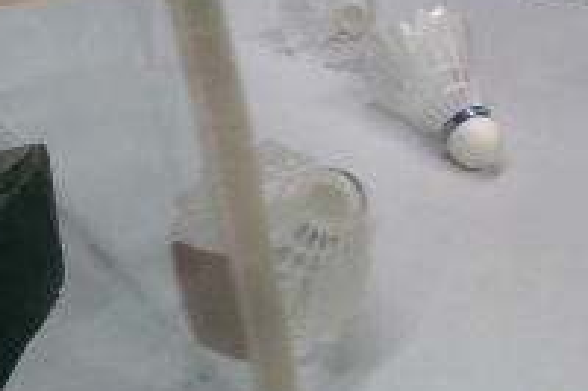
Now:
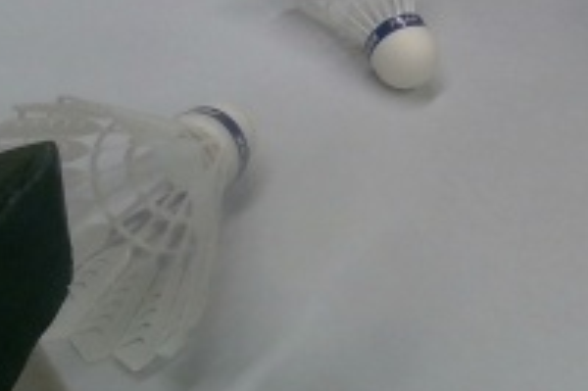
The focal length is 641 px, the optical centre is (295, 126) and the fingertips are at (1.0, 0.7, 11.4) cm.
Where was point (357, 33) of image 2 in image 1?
[432, 122]
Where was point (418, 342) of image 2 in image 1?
[512, 353]
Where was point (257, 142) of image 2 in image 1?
[360, 203]
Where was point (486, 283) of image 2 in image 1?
[561, 315]
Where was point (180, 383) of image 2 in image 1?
[333, 370]
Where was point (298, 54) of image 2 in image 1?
[382, 138]
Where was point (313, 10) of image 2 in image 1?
[392, 103]
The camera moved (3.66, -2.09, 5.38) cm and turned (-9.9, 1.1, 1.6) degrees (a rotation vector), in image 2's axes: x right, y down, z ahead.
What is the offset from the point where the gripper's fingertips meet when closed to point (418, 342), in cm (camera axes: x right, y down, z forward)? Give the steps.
Same point in image 1: (512, 353)
Lens distortion: small
Corrected for the turn = (512, 353) rotated by (9.9, -1.1, -1.6) degrees = (494, 228)
Shift in y = 228 - 342 = -114 px
Pixels from centre = 228 - 126 = 102 px
Depth = (focal length * move down - pixels from centre * move ahead) / shift = (641 * (-2.09) - 102 * 5.38) / (-114) = (-1339.69 - 548.76) / (-114) = -1888.45 / (-114) = 16.6 cm
Right of the camera = (x - centre x) * depth / focal length = (418 - 295) * 16.6 / 641 = 3.2 cm
Down from the camera = (y - centre y) * depth / focal length = (342 - 126) * 16.6 / 641 = 5.6 cm
From the fingertips = (right, down, depth) - fingertips = (3.2, 5.6, 16.6) - (1.0, 0.7, 11.4) = (2.2, 4.9, 5.2) cm
Between the fingers? no
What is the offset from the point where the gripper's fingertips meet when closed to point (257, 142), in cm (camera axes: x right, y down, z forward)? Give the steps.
Same point in image 1: (360, 203)
Lens distortion: small
Corrected for the turn = (360, 203) rotated by (9.9, -1.1, -1.6) degrees = (348, 90)
Shift in x = 348 - 257 = 91 px
Pixels from centre = 348 - 295 = 53 px
Depth = (focal length * move right - pixels from centre * move ahead) / shift = (641 * 3.66 - 53 * 5.38) / 91 = (2346.06 - 285.14) / 91 = 2060.92 / 91 = 22.6 cm
Right of the camera = (x - centre x) * depth / focal length = (257 - 295) * 22.6 / 641 = -1.3 cm
Down from the camera = (y - centre y) * depth / focal length = (142 - 126) * 22.6 / 641 = 0.6 cm
From the fingertips = (right, down, depth) - fingertips = (-1.3, 0.6, 22.6) - (1.0, 0.7, 11.4) = (-2.3, -0.1, 11.2) cm
Between the fingers? no
